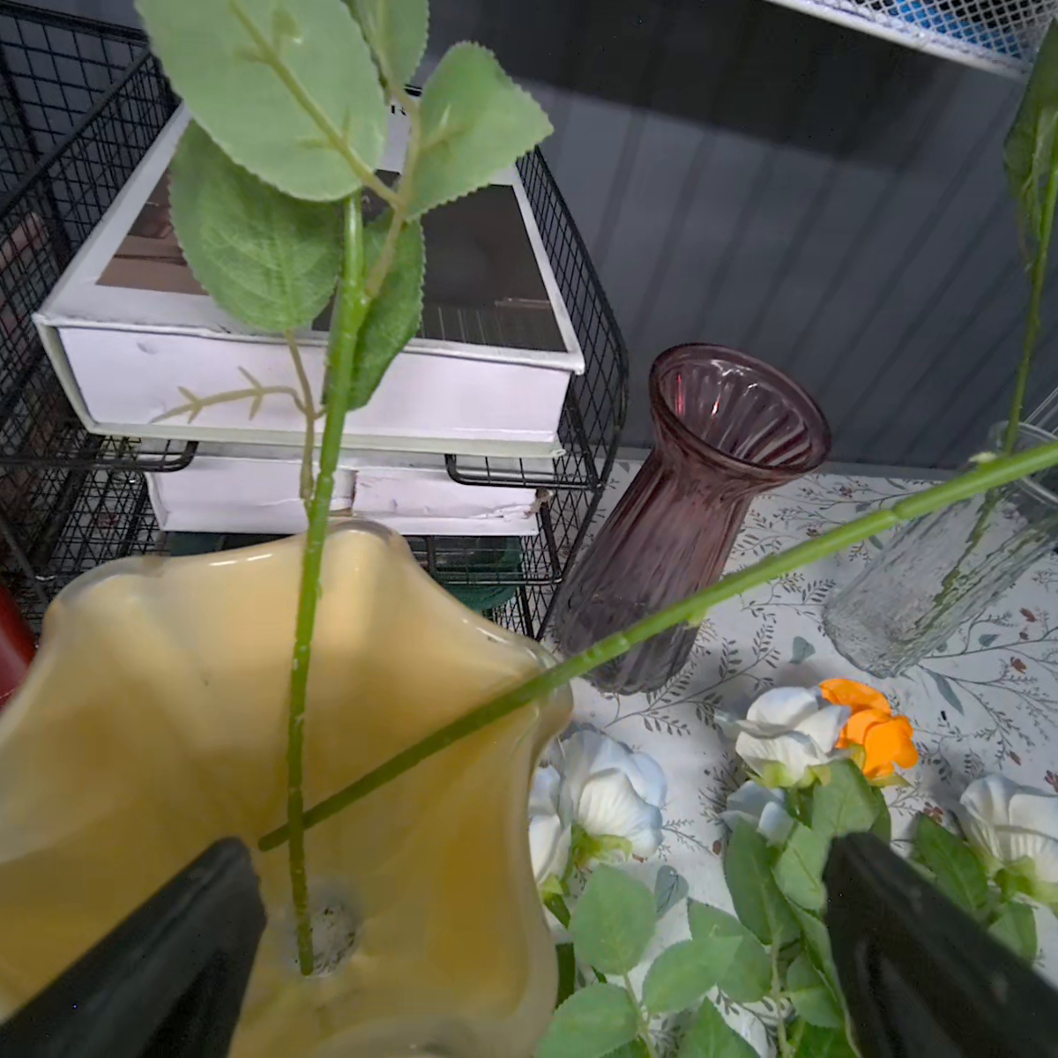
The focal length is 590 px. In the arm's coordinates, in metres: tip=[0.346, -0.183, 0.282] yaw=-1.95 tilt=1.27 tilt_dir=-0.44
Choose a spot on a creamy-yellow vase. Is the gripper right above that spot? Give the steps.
Creamy-yellow vase: at (167, 733)
Spot straight below the gripper: (487, 948)
Error right in the picture ≈ -0.096 m
Error up in the picture ≈ 0.053 m
Picture right, in the arm's axes = (cos(yaw), sin(yaw)) = (cos(-1.95), sin(-1.95)) = (-0.370, -0.929)
Picture up, in the arm's axes = (-sin(yaw), cos(yaw)) = (0.929, -0.370)
Move = error right × picture right + error up × picture up = -0.096 × (-0.370, -0.929) + 0.053 × (0.929, -0.370) = (0.085, 0.070) m
Goal = tip + move = (0.346, -0.183) + (0.085, 0.070) = (0.431, -0.113) m
Distance to move = √(0.085² + 0.070²) = 0.110 m
Lined up (within 0.02 m)? 0.110 ≥ 0.02, so no
